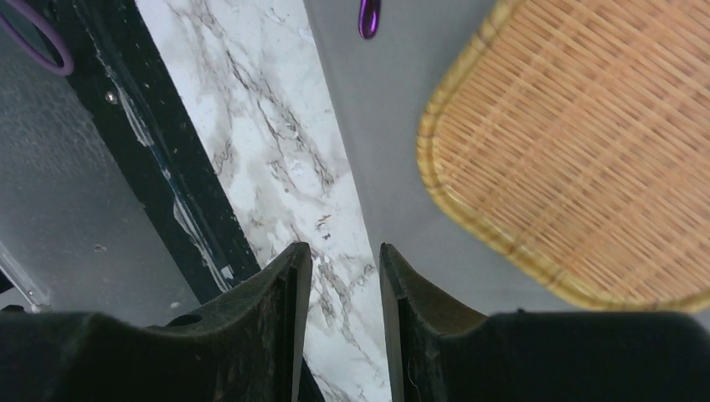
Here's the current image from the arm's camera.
> what is distance of point [403, 94] to the camera
(A) 8.9 in
(B) 4.9 in
(C) 16.0 in
(D) 2.7 in
A
> Which of point [326, 34] and point [31, 71] is at the front, depth-wise?
(A) point [326, 34]
(B) point [31, 71]
A
> Tell me how far into the scene point [230, 74] sits, measured from the camera.
(A) 19.0 in
(B) 10.9 in
B
> How far apart are point [521, 164] and point [172, 186] in real space, point to point?
(A) 6.8 in
(B) 23.0 in
(C) 12.5 in
(D) 42.3 in
C
> Of the two, point [521, 164] and point [146, 19], which one is farther back?
(A) point [146, 19]
(B) point [521, 164]
A
> Estimate, in the real 3D scene, the distance from point [230, 74] to point [403, 94].
(A) 8.8 in
(B) 5.5 in
B
> How far from the camera would you say point [172, 186] is?
(A) 14.2 in
(B) 9.5 in
(C) 6.4 in
A
